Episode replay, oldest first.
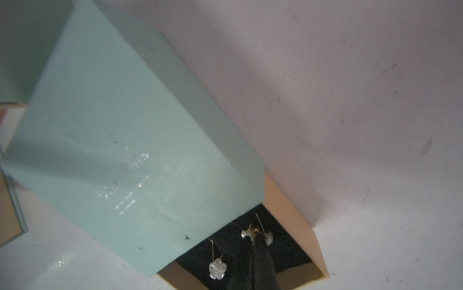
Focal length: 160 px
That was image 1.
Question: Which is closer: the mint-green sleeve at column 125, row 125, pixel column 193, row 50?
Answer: The mint-green sleeve at column 125, row 125 is in front.

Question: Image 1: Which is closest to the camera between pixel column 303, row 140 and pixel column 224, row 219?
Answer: Pixel column 224, row 219 is closest.

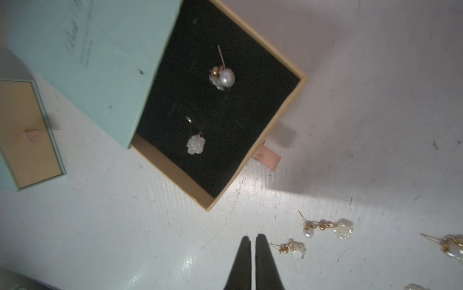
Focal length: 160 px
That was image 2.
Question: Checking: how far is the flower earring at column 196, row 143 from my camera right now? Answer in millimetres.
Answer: Close to 118 mm.

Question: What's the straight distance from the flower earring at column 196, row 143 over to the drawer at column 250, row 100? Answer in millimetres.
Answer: Roughly 48 mm.

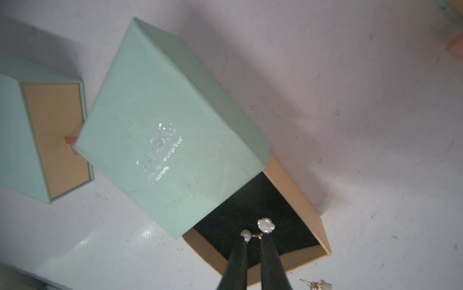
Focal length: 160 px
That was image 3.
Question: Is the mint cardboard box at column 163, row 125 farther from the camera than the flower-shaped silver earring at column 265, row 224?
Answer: No.

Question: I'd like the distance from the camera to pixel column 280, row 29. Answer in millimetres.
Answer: Approximately 97 mm.

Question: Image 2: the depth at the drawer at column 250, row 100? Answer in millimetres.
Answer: Close to 102 mm.

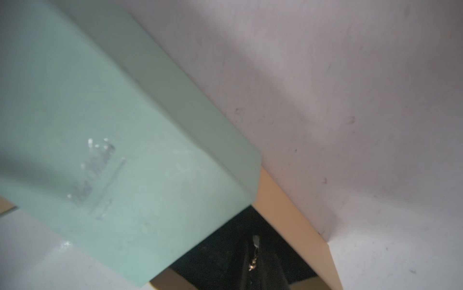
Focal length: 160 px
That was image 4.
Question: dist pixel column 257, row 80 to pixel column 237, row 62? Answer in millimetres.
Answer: Estimated: 12 mm.

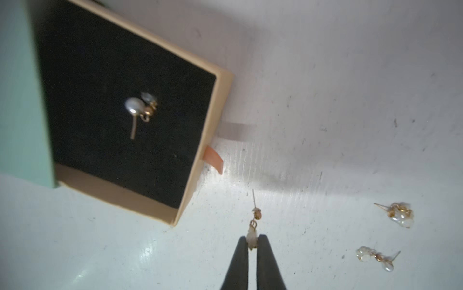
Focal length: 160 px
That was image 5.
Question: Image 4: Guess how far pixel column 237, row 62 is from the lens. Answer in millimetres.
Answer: 77 mm, roughly.

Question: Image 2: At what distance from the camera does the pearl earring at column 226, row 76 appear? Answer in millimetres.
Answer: Depth: 93 mm.

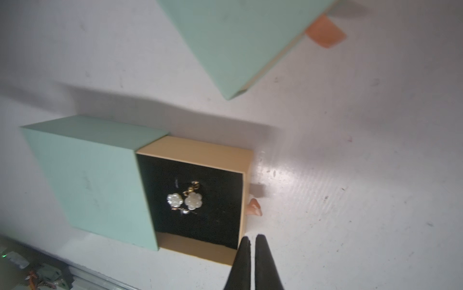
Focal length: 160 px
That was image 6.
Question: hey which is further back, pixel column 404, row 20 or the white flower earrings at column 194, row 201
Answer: The white flower earrings at column 194, row 201 is further.

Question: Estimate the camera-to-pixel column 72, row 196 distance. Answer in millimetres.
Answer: It's about 135 mm away.

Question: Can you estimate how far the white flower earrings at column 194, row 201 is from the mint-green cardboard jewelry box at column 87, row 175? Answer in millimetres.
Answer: About 81 mm, straight-line.

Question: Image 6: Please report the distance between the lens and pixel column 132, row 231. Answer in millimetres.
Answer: The depth is 139 mm.

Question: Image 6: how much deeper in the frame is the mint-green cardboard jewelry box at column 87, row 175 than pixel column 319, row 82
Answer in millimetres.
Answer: The mint-green cardboard jewelry box at column 87, row 175 is farther by 26 mm.

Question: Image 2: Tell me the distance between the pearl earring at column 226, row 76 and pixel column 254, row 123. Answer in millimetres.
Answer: About 32 mm, straight-line.

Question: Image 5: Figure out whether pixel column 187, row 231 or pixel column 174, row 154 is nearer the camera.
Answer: Pretty sure it's pixel column 174, row 154.

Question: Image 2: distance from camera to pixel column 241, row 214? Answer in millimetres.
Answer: Roughly 134 mm from the viewpoint.

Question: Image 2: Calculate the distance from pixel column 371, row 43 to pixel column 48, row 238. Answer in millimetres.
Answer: The distance is about 406 mm.

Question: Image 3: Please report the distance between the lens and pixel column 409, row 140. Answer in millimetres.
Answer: The depth is 105 mm.

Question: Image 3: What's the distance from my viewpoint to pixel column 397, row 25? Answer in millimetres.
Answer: Looks like 87 mm.

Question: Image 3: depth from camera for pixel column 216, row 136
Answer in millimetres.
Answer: Somewhere near 86 mm.

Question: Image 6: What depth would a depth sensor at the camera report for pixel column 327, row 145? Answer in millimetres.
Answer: Estimated at 108 mm.

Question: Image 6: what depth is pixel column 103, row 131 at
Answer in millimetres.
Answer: 120 mm or so.

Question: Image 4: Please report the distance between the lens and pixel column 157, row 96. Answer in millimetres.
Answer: I'd estimate 55 mm.

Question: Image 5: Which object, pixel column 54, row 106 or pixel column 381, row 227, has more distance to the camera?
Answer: Looks like pixel column 381, row 227.

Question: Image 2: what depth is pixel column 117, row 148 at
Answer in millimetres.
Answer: 149 mm from the camera.

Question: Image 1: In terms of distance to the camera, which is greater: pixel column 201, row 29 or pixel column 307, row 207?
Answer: Pixel column 307, row 207 is more distant.

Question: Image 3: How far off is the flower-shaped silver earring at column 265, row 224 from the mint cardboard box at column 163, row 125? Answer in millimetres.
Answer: The distance is about 103 mm.

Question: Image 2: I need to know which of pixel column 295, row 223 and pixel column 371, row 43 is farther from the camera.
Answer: Pixel column 295, row 223, by depth.

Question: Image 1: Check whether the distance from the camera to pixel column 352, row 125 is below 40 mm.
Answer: No.

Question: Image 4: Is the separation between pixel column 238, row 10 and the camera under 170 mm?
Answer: Yes.

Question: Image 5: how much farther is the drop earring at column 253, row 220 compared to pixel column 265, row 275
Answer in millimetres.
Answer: Depth difference is 62 mm.

